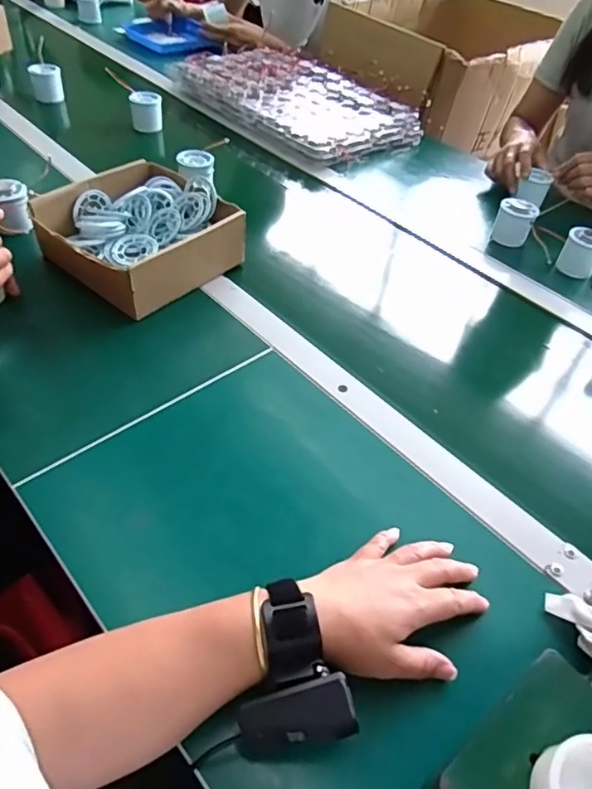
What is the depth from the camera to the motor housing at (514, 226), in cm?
82.1
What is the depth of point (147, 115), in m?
0.95
